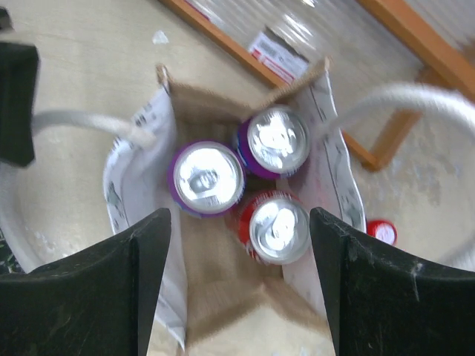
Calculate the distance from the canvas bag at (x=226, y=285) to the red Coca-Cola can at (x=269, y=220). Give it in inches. approx. 3.4 in
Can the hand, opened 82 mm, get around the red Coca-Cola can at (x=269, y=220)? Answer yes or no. yes
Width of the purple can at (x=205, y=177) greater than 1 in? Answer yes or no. yes
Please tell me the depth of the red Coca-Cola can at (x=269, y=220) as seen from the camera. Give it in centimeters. approx. 23.8 cm
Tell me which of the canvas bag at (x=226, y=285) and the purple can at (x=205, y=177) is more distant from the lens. the canvas bag
